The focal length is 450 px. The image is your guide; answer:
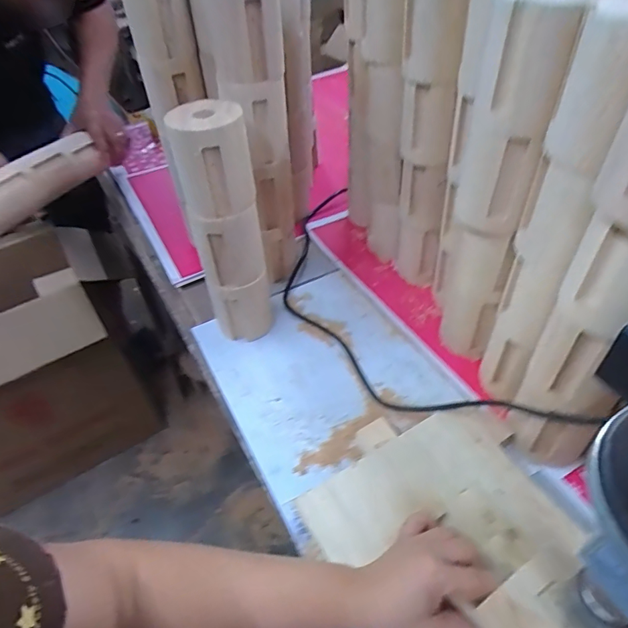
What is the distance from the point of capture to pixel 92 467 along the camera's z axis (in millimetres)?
1244

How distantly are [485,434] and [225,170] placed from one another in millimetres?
392

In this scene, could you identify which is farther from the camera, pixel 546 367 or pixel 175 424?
pixel 175 424

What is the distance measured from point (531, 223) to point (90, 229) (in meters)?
1.01

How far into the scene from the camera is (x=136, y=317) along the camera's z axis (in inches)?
67.19

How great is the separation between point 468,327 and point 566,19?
1.083 feet

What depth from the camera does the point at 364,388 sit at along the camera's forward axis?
1.875 ft

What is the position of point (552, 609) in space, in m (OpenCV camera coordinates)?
(0.155, 0.193, 0.297)

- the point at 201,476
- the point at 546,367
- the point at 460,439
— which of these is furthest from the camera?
the point at 201,476

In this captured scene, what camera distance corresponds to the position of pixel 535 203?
15.94 inches

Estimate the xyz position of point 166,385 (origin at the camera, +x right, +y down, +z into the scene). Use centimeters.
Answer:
(-46.4, 22.6, 143.0)

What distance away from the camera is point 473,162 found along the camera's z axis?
454 mm

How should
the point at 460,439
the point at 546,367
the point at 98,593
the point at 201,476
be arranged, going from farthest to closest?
the point at 201,476 > the point at 460,439 > the point at 546,367 > the point at 98,593

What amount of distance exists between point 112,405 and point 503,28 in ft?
3.77

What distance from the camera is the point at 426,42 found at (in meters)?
0.50

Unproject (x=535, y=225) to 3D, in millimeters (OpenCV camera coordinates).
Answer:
(202, -81, 414)

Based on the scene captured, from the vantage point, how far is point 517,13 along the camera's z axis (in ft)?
1.13

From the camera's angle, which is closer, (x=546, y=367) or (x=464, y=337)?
(x=546, y=367)

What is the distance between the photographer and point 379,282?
714mm

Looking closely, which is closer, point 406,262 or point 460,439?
point 460,439

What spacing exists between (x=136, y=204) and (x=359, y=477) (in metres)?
0.73

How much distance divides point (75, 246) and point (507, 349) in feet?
3.30

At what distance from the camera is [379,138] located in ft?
2.16
